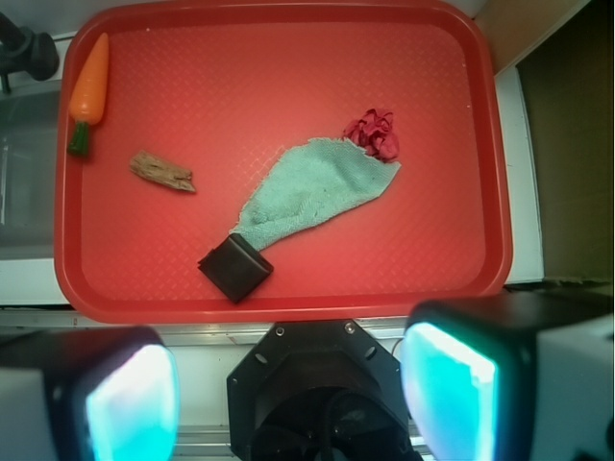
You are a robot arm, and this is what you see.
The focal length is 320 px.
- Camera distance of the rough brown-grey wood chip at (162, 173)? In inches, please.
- 10.7 inches
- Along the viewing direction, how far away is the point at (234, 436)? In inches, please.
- 10.0 inches
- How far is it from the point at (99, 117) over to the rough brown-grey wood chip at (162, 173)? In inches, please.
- 3.3 inches
